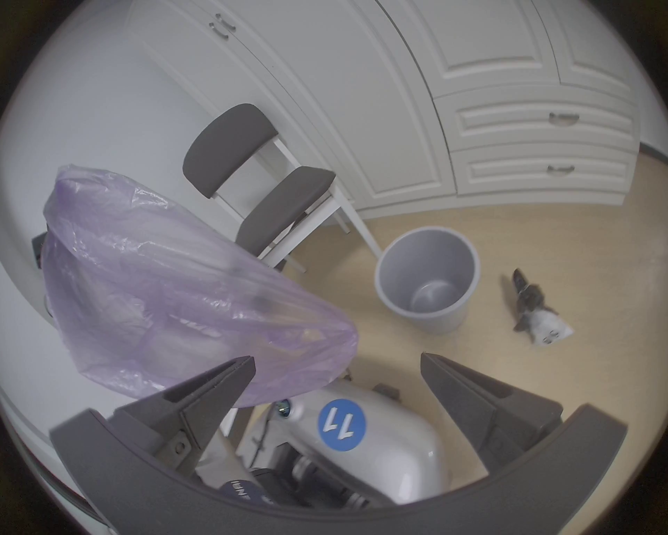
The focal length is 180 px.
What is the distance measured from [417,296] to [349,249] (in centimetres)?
43.2

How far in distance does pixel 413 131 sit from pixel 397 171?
171 millimetres

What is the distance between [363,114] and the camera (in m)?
0.466

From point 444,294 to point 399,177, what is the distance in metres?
0.460

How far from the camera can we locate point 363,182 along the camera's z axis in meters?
0.722

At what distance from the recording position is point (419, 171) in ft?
1.897

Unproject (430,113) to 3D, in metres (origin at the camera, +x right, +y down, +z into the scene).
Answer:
(0.281, -0.449, 0.384)

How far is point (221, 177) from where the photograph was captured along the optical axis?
0.584 m

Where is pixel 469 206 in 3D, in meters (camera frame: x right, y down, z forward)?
(0.552, -0.250, 0.608)

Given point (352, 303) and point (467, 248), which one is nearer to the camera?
point (467, 248)

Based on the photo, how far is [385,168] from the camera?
2.033ft

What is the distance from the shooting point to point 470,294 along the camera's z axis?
10.66 inches

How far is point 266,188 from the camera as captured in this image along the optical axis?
3.444 feet

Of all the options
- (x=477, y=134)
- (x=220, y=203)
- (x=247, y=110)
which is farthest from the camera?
(x=220, y=203)

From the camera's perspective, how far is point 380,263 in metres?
0.432

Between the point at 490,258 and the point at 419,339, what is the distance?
13.75 inches

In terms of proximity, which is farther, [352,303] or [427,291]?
[352,303]

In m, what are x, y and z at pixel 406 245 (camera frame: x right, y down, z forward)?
(0.186, -0.059, 0.445)

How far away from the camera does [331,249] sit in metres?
0.974

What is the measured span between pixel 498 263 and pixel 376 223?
1.876 feet

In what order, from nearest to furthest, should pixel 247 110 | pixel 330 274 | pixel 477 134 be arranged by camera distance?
pixel 477 134, pixel 247 110, pixel 330 274

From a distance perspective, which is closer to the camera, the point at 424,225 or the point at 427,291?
the point at 427,291

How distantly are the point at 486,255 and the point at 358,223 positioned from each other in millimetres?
441
